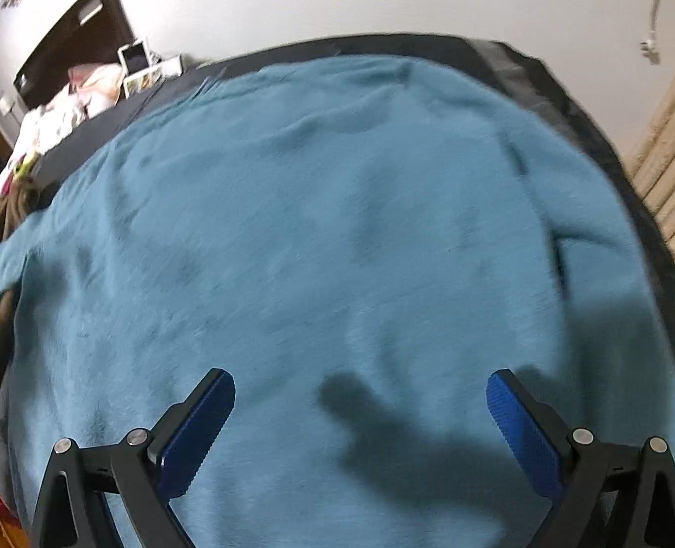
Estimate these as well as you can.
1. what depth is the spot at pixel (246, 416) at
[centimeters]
12.8
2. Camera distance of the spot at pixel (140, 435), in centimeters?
6.4
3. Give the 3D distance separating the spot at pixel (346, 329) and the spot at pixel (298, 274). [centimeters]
4.0
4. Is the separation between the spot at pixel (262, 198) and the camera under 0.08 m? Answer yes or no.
No
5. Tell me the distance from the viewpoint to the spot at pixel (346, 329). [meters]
0.142
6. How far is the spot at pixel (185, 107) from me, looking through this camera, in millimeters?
286
